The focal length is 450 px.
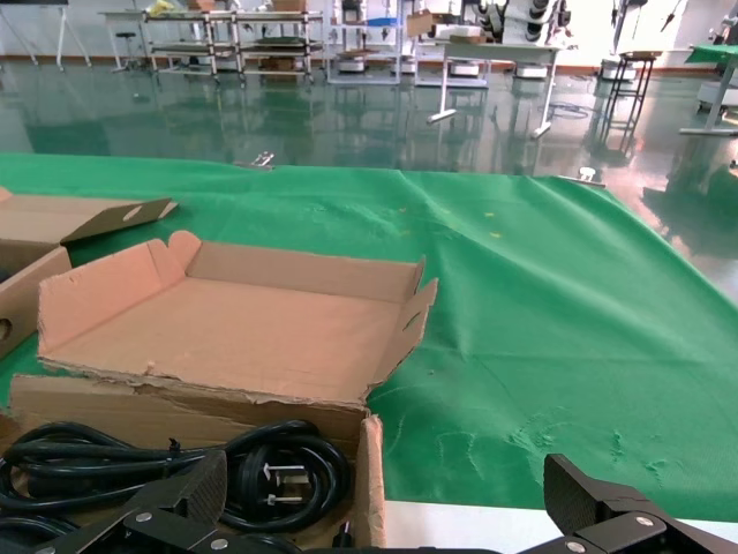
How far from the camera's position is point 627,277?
45.3 centimetres

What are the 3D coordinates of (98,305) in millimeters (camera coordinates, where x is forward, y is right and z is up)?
(352, -214, -20)

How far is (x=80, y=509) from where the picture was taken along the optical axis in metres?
0.23

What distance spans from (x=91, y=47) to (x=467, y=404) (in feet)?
21.43

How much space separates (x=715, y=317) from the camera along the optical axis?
395 millimetres

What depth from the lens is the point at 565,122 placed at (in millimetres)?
3453

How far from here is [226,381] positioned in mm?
288

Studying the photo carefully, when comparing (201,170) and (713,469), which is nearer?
(713,469)

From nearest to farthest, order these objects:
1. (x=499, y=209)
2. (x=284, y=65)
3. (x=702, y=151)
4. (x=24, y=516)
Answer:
(x=24, y=516) → (x=499, y=209) → (x=702, y=151) → (x=284, y=65)

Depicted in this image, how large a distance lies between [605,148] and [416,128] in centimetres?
131.4

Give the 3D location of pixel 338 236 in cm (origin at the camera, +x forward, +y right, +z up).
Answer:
(53.1, -3.9, 5.1)

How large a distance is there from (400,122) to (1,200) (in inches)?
125.39

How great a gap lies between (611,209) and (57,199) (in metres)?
0.74

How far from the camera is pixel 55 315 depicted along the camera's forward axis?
31.8cm

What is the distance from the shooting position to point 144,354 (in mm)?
316

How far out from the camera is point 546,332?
1.245ft

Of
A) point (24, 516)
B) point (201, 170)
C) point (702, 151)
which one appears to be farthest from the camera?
point (702, 151)

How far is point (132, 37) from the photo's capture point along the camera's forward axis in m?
5.06

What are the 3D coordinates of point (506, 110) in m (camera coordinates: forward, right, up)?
(3.713, 1.118, 1.395)

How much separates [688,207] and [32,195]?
2670 mm

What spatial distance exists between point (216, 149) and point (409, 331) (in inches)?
126.62

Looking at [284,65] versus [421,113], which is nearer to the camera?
[421,113]

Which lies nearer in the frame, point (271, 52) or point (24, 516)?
point (24, 516)
